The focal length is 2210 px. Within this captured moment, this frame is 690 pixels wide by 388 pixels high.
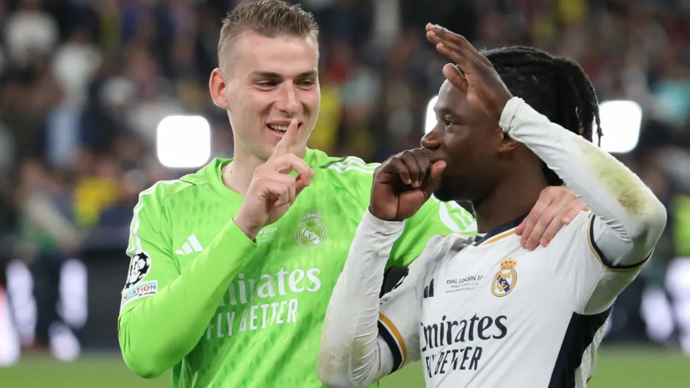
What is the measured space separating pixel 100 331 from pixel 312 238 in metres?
17.4

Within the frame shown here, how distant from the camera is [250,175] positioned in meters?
7.15

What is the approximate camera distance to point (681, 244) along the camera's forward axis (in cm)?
2551

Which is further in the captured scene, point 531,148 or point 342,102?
point 342,102

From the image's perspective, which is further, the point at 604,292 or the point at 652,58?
the point at 652,58

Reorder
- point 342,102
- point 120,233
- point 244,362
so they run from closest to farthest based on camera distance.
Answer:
point 244,362
point 120,233
point 342,102

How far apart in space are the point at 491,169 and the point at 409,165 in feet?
1.18

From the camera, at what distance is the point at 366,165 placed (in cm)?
736

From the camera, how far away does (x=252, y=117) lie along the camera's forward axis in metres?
6.92

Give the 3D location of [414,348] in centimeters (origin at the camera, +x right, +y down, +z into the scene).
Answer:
(20, 45, 648)

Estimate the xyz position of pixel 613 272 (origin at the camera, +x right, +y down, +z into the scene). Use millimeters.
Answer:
(664, 194, 5473)

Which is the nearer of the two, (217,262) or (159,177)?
(217,262)

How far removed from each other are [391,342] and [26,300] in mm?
18317

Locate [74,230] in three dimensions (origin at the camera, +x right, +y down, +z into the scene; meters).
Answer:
(-3.07, 0.41, 25.14)

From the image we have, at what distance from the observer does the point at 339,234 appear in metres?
6.93

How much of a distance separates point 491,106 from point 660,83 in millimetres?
25510

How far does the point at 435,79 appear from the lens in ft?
96.7

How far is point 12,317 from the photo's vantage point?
24.5 metres

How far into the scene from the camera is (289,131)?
259 inches

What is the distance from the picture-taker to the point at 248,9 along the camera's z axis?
7100 mm

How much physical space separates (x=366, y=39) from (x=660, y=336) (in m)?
8.51

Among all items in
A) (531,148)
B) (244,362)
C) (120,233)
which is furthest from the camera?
(120,233)

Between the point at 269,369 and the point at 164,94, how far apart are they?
2227 centimetres
